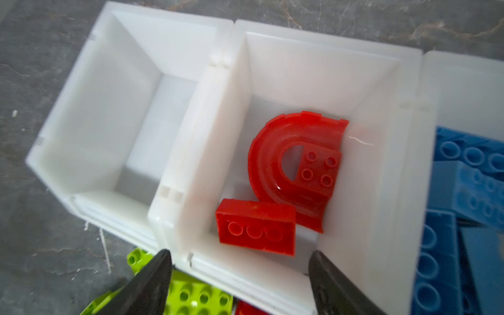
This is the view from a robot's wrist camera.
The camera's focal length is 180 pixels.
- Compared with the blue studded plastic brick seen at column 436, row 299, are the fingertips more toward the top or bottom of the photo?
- The fingertips are closer to the top edge than the blue studded plastic brick seen at column 436, row 299.
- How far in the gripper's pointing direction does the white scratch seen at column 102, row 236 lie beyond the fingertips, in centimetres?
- 7.7cm from the fingertips.
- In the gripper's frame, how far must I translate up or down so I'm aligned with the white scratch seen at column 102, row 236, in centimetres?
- It's 7.4cm down in the gripper's frame.
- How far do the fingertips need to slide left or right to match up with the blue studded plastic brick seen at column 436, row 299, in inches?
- 4.4in right, approximately.
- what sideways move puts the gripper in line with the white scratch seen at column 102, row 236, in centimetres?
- My estimate is 15.3cm left.
